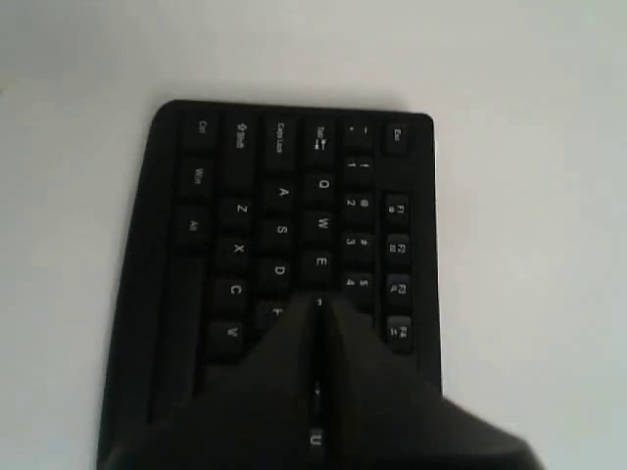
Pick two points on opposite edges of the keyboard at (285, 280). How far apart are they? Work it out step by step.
Physical size: about 14.2 cm
Endpoints: (120, 280), (436, 280)
Size in the image = 436 - 120 = 316 px
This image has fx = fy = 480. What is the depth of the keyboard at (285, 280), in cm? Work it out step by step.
Depth = focal length * physical size / size in the image = 480 * 14.2 / 316 = 21.6 cm
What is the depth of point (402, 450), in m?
0.05
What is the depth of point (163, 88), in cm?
25.0
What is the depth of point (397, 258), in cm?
22.0
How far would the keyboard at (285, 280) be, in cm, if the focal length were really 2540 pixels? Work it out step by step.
Depth = focal length * physical size / size in the image = 2540 * 14.2 / 316 = 114.1 cm
